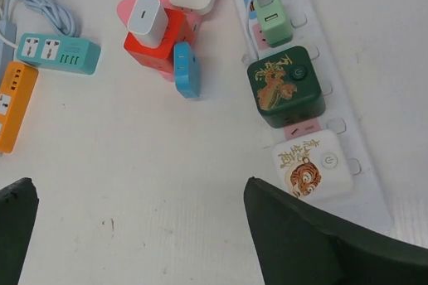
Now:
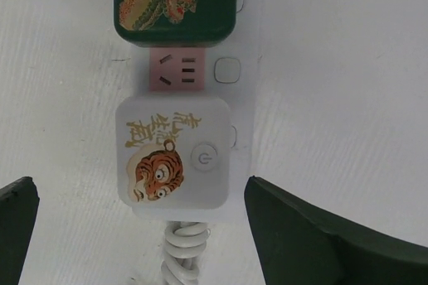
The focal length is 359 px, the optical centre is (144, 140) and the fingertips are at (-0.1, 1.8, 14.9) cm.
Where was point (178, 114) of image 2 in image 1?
[305, 142]
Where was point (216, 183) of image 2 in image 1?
[341, 173]
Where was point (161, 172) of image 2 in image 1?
[306, 177]
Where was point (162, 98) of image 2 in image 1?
[294, 138]
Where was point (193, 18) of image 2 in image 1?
[297, 94]
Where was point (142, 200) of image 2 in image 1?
[299, 196]
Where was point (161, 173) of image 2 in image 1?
[306, 177]
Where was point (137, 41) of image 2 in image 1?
[272, 115]
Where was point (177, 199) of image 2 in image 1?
[321, 190]
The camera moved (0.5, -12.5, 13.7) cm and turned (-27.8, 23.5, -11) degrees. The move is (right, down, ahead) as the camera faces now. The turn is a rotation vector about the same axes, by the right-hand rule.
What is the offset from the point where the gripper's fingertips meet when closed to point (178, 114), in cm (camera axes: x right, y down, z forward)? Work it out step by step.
Same point in image 1: (305, 142)
Lens distortion: small
Corrected for the turn = (305, 142) rotated by (27.8, -23.5, 11) degrees = (168, -21)
Parallax in y = -21 - 114 = -135 px
Pixels from centre = -21 - 140 = -161 px
Depth = (focal length × move down - pixels from centre × move ahead) / parallax = (359 × (-12.5) - (-161) × 13.7) / (-135) = (-4487.5 - (-2205.7)) / (-135) = -2281.8 / (-135) = 16.9 cm
Right of the camera = (x - centre x) × depth / focal length = (178 - 144) × 16.9 / 359 = 1.6 cm
Down from the camera = (y - centre y) × depth / focal length = (114 - 140) × 16.9 / 359 = -1.2 cm
Offset = (right, down, depth) - fingertips = (1.6, -1.2, 16.9) - (-0.1, 1.8, 14.9) = (1.7, -3.0, 2.0) cm
If I closed now, would that point be between the fingertips? no
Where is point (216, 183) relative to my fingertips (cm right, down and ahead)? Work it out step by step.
Same point in image 1: (341, 173)
Lens distortion: small
Corrected for the turn = (341, 173) rotated by (27.8, -23.5, 11) degrees = (189, 19)
Parallax in y = 19 - 183 = -164 px
Pixels from centre = 19 - 140 = -121 px
Depth = (focal length × move down - pixels from centre × move ahead) / parallax = (359 × (-12.5) - (-121) × 13.7) / (-164) = (-4487.5 - (-1657.7)) / (-164) = -2829.8 / (-164) = 17.3 cm
Right of the camera = (x - centre x) × depth / focal length = (216 - 144) × 17.3 / 359 = 3.5 cm
Down from the camera = (y - centre y) × depth / focal length = (183 - 140) × 17.3 / 359 = 2.1 cm
Offset = (right, down, depth) - fingertips = (3.5, 2.1, 17.3) - (-0.1, 1.8, 14.9) = (3.6, 0.3, 2.4) cm
If I closed now, would that point be between the fingertips? no
